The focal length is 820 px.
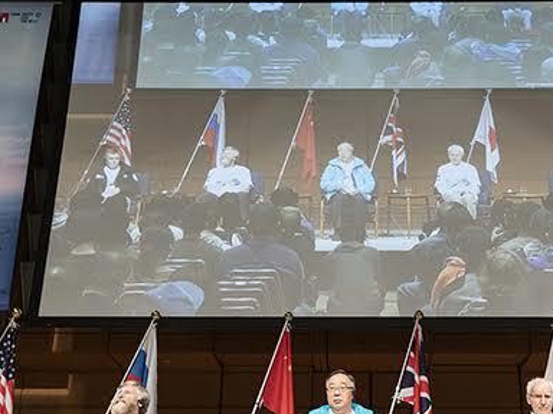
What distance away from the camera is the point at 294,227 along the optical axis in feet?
20.5

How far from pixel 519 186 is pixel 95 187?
330cm

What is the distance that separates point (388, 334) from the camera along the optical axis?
20.4 ft

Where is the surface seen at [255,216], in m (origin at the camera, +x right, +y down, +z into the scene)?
(-0.15, 0.07, 6.33)

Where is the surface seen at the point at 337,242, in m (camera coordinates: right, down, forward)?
(0.47, 0.27, 6.18)

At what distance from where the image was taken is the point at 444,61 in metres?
6.83

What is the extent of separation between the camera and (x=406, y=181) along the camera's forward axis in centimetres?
633

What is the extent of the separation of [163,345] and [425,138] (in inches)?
104

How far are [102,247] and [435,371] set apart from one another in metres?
2.86

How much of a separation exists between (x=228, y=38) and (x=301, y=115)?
1.03 meters

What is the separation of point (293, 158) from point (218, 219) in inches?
30.6

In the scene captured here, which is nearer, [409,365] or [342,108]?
[409,365]

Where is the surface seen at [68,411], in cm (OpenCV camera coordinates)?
(-172, 171, 690)

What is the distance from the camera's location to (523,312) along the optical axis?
5796 mm

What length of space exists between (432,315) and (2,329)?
3417mm

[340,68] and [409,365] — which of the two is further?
[340,68]

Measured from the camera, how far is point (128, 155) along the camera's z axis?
21.9 feet

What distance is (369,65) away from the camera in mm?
6877

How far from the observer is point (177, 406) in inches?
270

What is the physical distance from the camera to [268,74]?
6.93m

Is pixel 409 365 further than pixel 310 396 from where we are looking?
No
